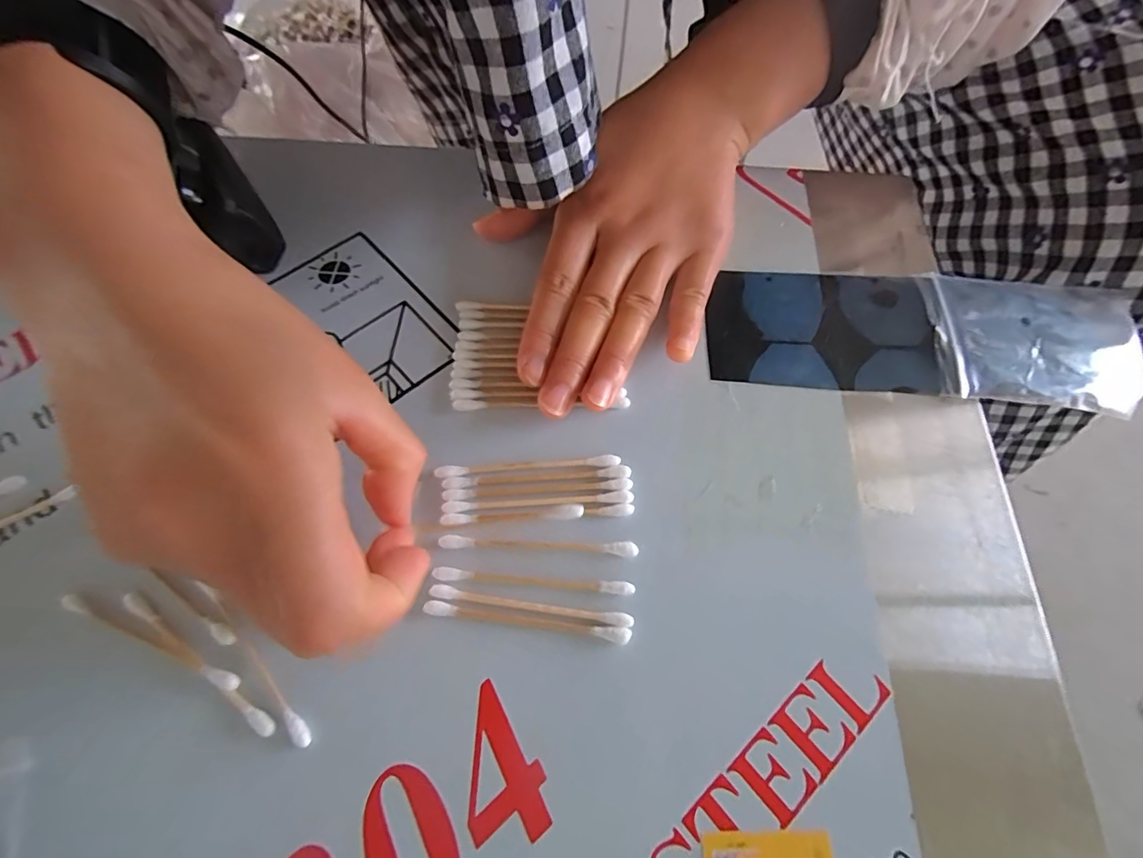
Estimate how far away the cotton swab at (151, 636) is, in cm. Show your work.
Edge pixels: (69, 593), (240, 684)
Physical size ≈ 6.5 cm
Size in pixels = √((240 - 69)² + (684 - 593)²) = 194 px
Focal length ≈ 500 px
Depth = focal length · physical size / size in pixels = 500 · 6.5 / 194 = 16.8 cm
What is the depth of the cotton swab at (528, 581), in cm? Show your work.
Edge pixels: (431, 573), (634, 589)
Physical size ≈ 7.2 cm
Size in pixels = √((634 - 431)² + (589 - 573)²) = 204 px
Depth = focal length · physical size / size in pixels = 500 · 7.2 / 204 = 17.6 cm
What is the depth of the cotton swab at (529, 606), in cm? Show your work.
Edge pixels: (429, 590), (633, 623)
Physical size ≈ 7.2 cm
Size in pixels = √((633 - 429)² + (623 - 590)²) = 207 px
Depth = focal length · physical size / size in pixels = 500 · 7.2 / 207 = 17.4 cm
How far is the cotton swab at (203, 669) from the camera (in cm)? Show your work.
Edge pixels: (122, 599), (275, 731)
Physical size ≈ 6.7 cm
Size in pixels = √((275 - 122)² + (731 - 599)²) = 202 px
Depth = focal length · physical size / size in pixels = 500 · 6.7 / 202 = 16.6 cm
